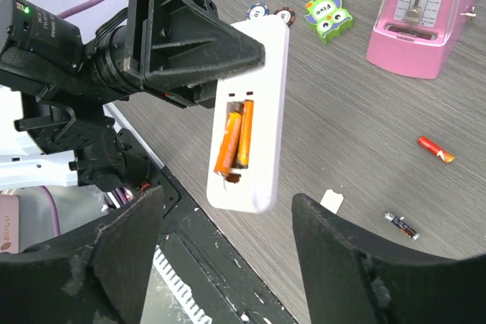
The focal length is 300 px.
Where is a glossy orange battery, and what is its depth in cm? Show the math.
Location: (229, 144)
Edge pixels: (221, 174), (238, 112)
Apparent size = sqrt((238 - 221)^2 + (174 - 112)^2) = 64 px
True size: about 4.3 cm
Depth = focal length * true size / apparent size = 300 * 4.3 / 64 = 20.2 cm
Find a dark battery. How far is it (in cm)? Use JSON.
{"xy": [409, 232], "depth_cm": 34.8}
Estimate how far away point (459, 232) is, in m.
0.335
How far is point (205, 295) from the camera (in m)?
0.446
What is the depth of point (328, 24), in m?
0.427
